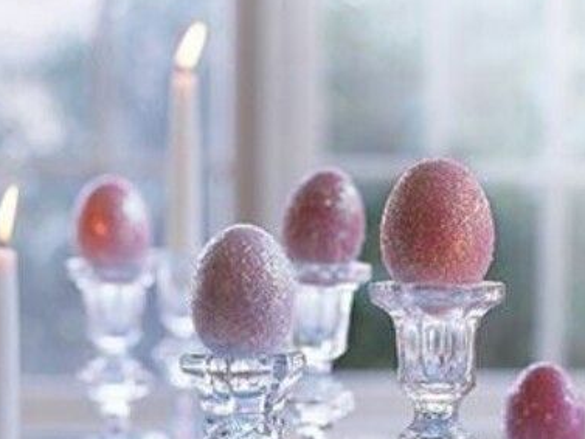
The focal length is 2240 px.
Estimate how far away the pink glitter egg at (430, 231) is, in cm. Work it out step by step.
Edge pixels: (439, 158), (439, 288)
Actual span ≈ 5.8 cm
Span in the image = 288 - 158 = 130 px
Distance = focal length · actual span / span in the image = 2240 · 5.8 / 130 = 99.9 cm
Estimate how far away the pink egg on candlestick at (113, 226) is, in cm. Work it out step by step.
Edge pixels: (115, 176), (115, 275)
Actual span ≈ 6.9 cm
Span in the image = 275 - 176 = 99 px
Distance = focal length · actual span / span in the image = 2240 · 6.9 / 99 = 156.1 cm
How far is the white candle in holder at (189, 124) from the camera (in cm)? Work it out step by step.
Edge pixels: (189, 25), (182, 257)
Actual span ≈ 17.8 cm
Span in the image = √((189 - 182)² + (257 - 25)²) = 232 px
Distance = focal length · actual span / span in the image = 2240 · 17.8 / 232 = 171.9 cm
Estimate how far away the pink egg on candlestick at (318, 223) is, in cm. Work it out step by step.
Edge pixels: (323, 169), (323, 266)
Actual span ≈ 5.6 cm
Span in the image = 266 - 169 = 97 px
Distance = focal length · actual span / span in the image = 2240 · 5.6 / 97 = 129.3 cm
